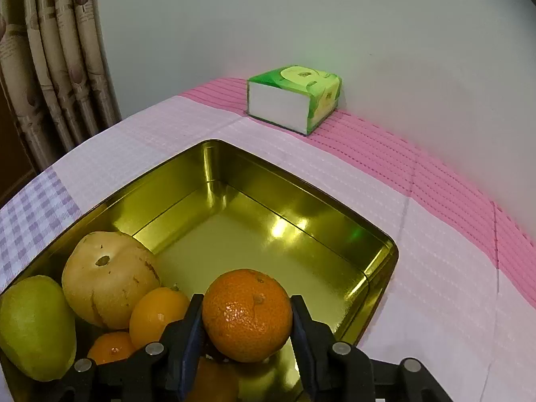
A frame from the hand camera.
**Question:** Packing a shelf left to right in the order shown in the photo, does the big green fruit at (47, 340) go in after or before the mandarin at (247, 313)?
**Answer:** before

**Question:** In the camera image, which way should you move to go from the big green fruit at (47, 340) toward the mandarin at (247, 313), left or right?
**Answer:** right

